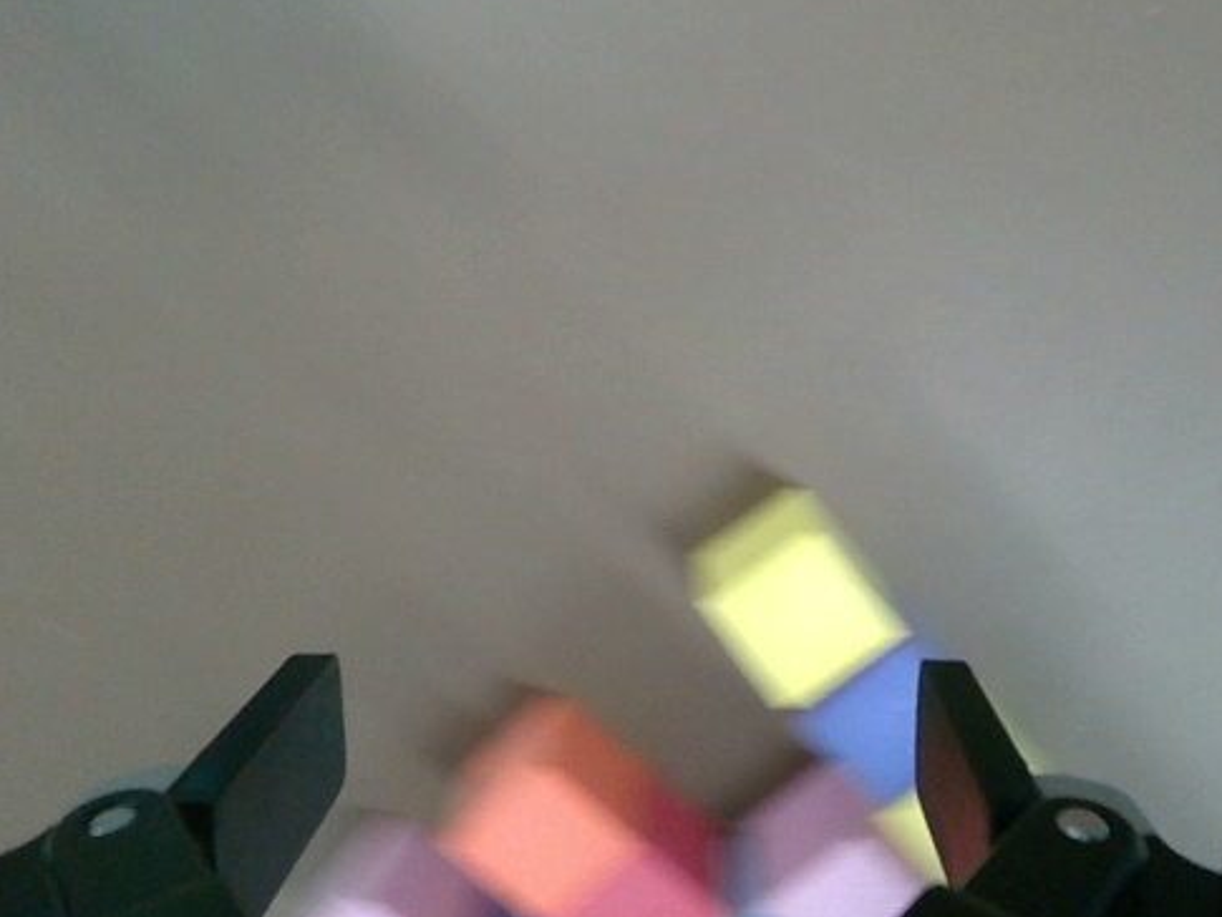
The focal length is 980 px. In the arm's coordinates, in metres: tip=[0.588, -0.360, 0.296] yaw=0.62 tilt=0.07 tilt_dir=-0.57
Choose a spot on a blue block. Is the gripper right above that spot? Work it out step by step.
Blue block: at (860, 726)
Going straight down, the gripper lands at: (652, 378)
Error right in the image: about 0.088 m
Error up in the image: about -0.147 m
Image right, in the arm's axes = (cos(yaw), sin(yaw)) = (cos(0.62), sin(0.62)) = (0.814, 0.581)
Image up, in the arm's axes = (-sin(yaw), cos(yaw)) = (-0.581, 0.814)
Move = error right * image right + error up * image up = 0.088 * (0.814, 0.581) + (-0.147) * (-0.581, 0.814) = (0.157, -0.069) m
Goal = tip + move = (0.588, -0.360) + (0.157, -0.069) = (0.745, -0.429) m
Distance to move = sqrt(0.157^2 + (-0.069)^2) = 0.171 m
Lined up (within 0.02 m)? 0.171 >= 0.02, so no
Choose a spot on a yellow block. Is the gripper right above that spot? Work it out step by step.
Yellow block: at (787, 598)
Going straight down, the gripper lands at: (652, 378)
Error right in the image: about 0.057 m
Error up in the image: about -0.086 m
Image right, in the arm's axes = (cos(yaw), sin(yaw)) = (cos(0.62), sin(0.62)) = (0.814, 0.581)
Image up, in the arm's axes = (-sin(yaw), cos(yaw)) = (-0.581, 0.814)
Move = error right * image right + error up * image up = 0.057 * (0.814, 0.581) + (-0.086) * (-0.581, 0.814) = (0.096, -0.037) m
Goal = tip + move = (0.588, -0.360) + (0.096, -0.037) = (0.684, -0.397) m
Distance to move = sqrt(0.096^2 + (-0.037)^2) = 0.103 m
Lined up (within 0.02 m)? 0.103 >= 0.02, so no
